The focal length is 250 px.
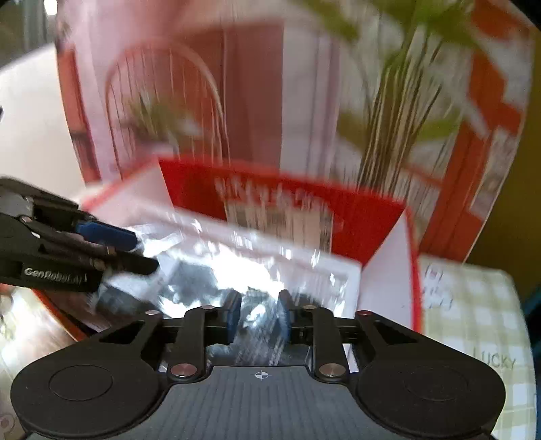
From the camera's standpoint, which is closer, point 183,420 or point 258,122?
point 183,420

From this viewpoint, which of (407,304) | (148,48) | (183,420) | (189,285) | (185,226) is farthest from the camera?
(148,48)

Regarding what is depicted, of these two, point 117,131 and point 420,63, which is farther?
point 117,131

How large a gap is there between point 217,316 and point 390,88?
0.37 meters

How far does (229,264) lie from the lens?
219 millimetres

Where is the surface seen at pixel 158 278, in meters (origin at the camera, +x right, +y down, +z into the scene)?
(-0.085, 0.035, 0.201)

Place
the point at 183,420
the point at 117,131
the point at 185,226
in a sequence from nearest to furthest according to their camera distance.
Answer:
the point at 183,420 → the point at 185,226 → the point at 117,131

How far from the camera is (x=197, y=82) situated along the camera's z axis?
41.4 centimetres

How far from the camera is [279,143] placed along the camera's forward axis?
42.9 cm

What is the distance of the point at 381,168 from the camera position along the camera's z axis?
0.36m

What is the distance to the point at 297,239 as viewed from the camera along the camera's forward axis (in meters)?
0.29

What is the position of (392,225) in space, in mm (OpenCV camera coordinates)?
(136, -11, 234)

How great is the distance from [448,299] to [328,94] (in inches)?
13.79

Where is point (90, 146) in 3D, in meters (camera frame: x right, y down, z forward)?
(-0.593, -0.317, 0.709)

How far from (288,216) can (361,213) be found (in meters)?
0.08

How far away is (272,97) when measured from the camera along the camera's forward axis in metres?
0.38

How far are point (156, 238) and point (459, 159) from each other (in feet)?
1.38

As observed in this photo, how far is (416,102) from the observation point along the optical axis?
27.1 centimetres

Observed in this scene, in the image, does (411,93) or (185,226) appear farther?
(411,93)

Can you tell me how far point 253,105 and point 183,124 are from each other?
0.18 meters

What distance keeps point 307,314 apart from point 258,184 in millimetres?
197

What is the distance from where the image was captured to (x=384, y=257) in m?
0.21

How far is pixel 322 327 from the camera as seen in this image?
0.08 metres
